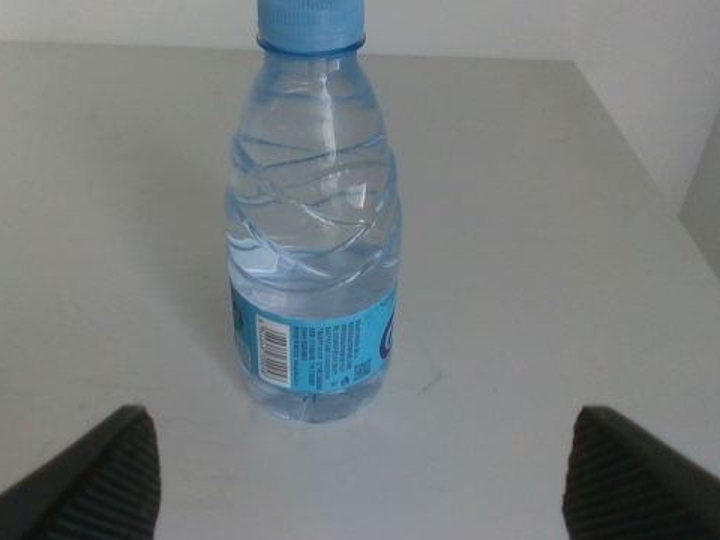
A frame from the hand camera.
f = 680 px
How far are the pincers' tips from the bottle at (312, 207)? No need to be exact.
11 centimeters

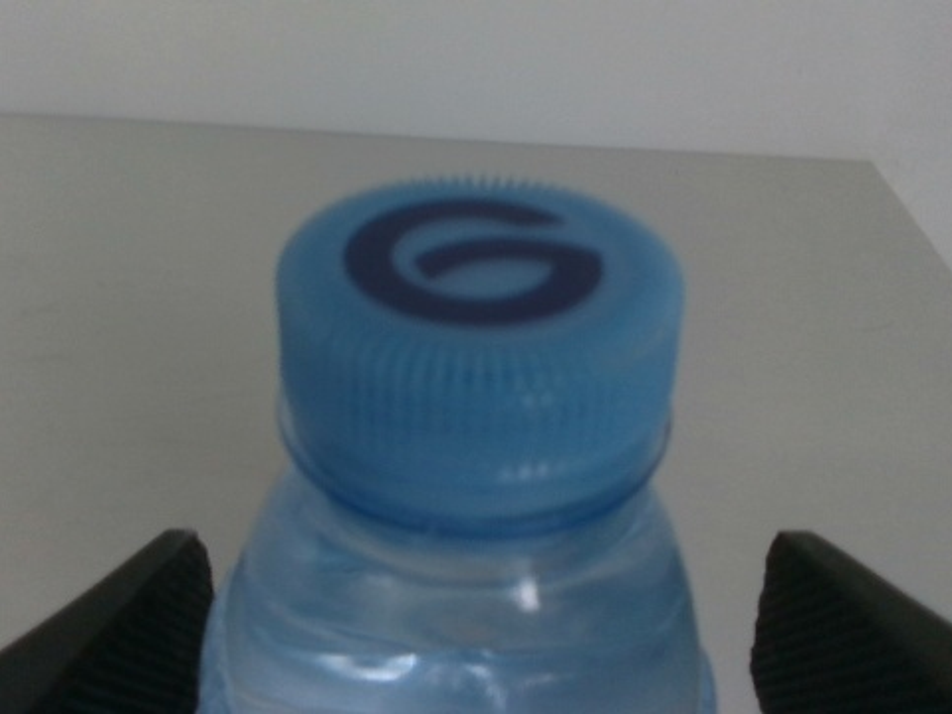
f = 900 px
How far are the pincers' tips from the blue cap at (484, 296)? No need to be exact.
24 centimeters

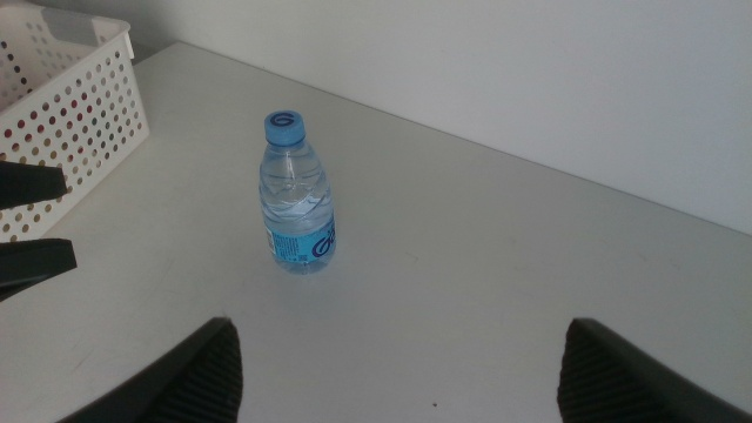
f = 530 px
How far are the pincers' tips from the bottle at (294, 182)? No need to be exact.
34 centimeters

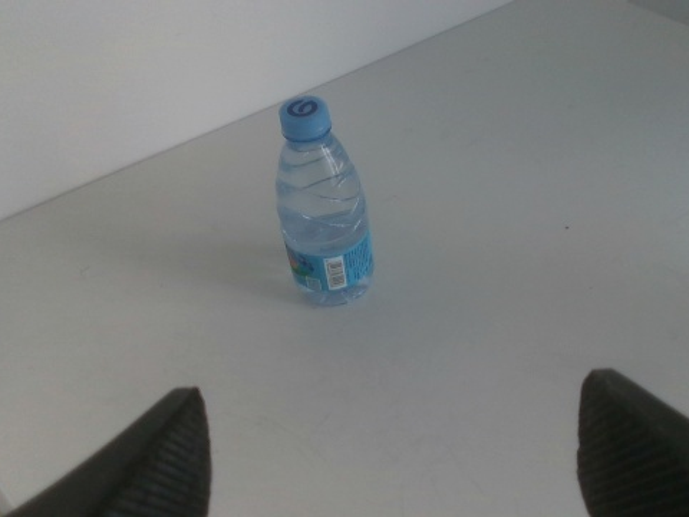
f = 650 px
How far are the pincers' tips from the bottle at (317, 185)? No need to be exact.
33 centimeters

